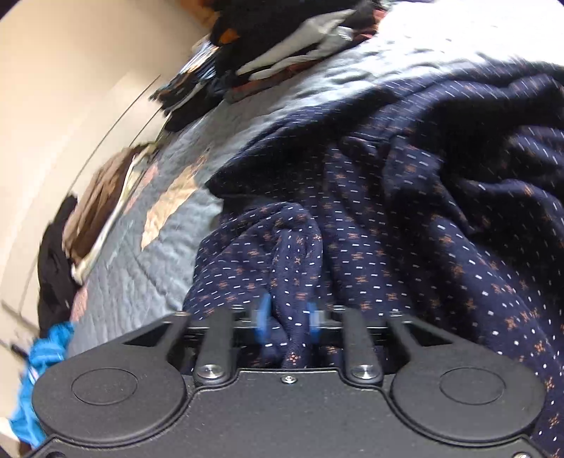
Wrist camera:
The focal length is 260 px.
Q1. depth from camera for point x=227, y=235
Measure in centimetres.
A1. ~19.4 cm

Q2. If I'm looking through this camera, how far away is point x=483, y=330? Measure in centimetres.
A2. ~7.9 cm

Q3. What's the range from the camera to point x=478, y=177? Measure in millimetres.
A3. ~109 mm

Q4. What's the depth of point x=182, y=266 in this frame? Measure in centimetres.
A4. ~29.9 cm

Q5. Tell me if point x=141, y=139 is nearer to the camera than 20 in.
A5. no

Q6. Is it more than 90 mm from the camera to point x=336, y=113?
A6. yes

